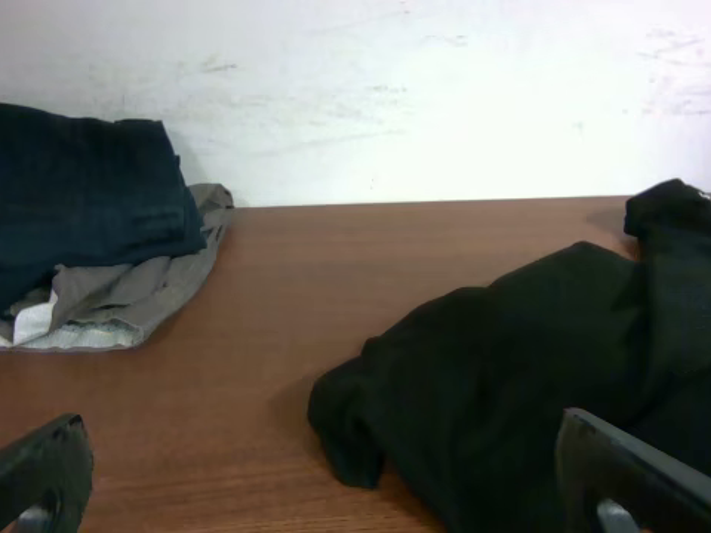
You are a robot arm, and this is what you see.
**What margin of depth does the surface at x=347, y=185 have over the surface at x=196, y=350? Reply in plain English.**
The difference in camera distance, the surface at x=347, y=185 minus the surface at x=196, y=350, is 25.0 centimeters.

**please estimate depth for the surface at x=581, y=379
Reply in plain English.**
The range from the camera to the surface at x=581, y=379 is 33.5 centimeters.

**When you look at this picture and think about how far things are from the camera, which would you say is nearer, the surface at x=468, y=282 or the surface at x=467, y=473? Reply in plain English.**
Comparing the surface at x=468, y=282 with the surface at x=467, y=473, the nearer to the camera is the surface at x=467, y=473.

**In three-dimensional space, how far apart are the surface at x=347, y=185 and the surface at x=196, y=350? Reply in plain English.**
The direct distance between the surface at x=347, y=185 and the surface at x=196, y=350 works out to 32.2 centimeters.

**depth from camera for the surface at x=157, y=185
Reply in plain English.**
From the viewpoint of this photo, the surface at x=157, y=185 is 45.8 centimeters away.

